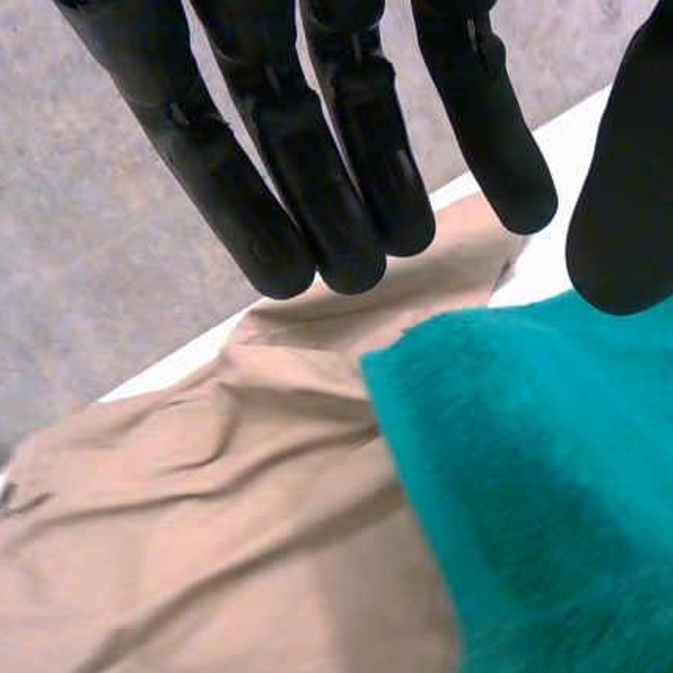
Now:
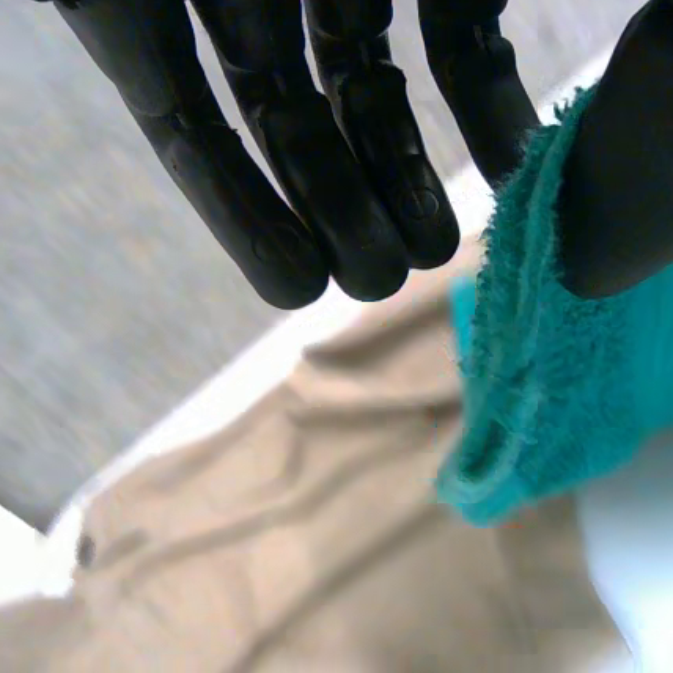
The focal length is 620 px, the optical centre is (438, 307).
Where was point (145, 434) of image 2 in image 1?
[117, 386]
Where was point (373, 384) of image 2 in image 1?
[319, 362]
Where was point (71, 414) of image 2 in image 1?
[42, 353]
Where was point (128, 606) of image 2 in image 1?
[10, 566]
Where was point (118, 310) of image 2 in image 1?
[103, 251]
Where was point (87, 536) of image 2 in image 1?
[11, 483]
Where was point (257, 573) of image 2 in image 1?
[150, 553]
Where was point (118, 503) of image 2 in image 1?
[51, 452]
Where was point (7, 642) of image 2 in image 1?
out of view
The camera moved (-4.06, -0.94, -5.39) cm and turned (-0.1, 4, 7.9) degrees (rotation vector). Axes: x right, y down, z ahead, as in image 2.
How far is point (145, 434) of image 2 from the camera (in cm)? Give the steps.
Same point in image 1: (117, 386)
Lens distortion: small
Without the rotation = (117, 386) rotated by (0.1, -4, -7.9) degrees = (75, 436)
Disparity in x = 75 - 145 = -70 px
Pixels from centre = 75 - 438 = -363 px
Depth = (focal length * move right - pixels from centre * move ahead) / disparity = (620 * (-4.06) - (-363) * (-5.39)) / (-70) = (-2517.2 - 1956.57) / (-70) = -4473.77 / (-70) = 63.9 cm
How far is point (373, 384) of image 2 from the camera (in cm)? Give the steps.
Same point in image 1: (319, 362)
Lens distortion: small
Without the rotation = (319, 362) rotated by (0.1, -4, -7.9) degrees = (282, 381)
Disparity in x = 282 - 373 = -91 px
Pixels from centre = 282 - 438 = -156 px
Depth = (focal length * move right - pixels from centre * move ahead) / disparity = (620 * (-4.06) - (-156) * (-5.39)) / (-91) = (-2517.2 - 840.84) / (-91) = -3358.04 / (-91) = 36.9 cm
